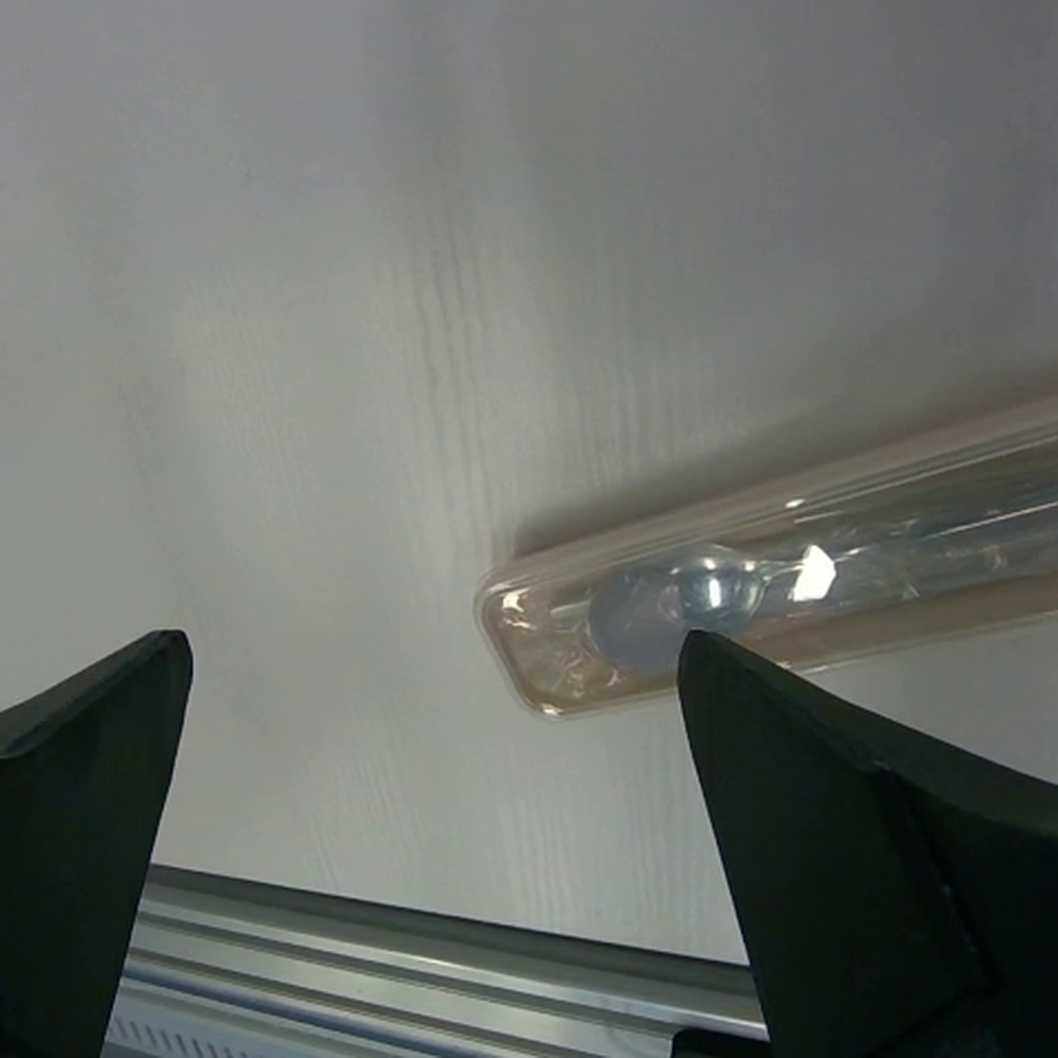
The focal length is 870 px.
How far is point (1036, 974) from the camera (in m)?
0.062
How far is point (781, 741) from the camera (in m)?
0.105
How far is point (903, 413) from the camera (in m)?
0.213
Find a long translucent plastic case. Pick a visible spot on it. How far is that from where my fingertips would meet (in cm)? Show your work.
Where the fingertips would meet: pixel (431, 648), depth ≈ 14.9 cm
Long translucent plastic case: pixel (1001, 520), depth ≈ 20.6 cm
Forward = object depth - fingertip depth = 20.6 - 14.9 = 5.7 cm
Right of the fingertips ≈ 13.6 cm
Down from the fingertips ≈ -2.3 cm
Distance = √(forward² + right² + down²) = √(5.7² + 13.6² + (-2.3)²) = 14.9 cm
